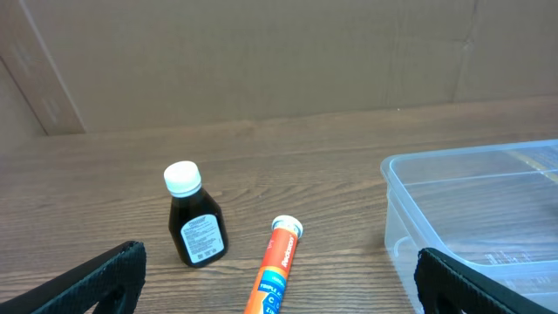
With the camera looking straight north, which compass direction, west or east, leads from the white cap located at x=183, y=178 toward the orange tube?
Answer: east
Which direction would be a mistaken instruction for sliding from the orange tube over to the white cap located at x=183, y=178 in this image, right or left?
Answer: right
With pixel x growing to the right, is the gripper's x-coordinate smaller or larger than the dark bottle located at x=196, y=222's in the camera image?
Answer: larger
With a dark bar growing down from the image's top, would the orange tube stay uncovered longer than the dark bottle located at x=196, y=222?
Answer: yes
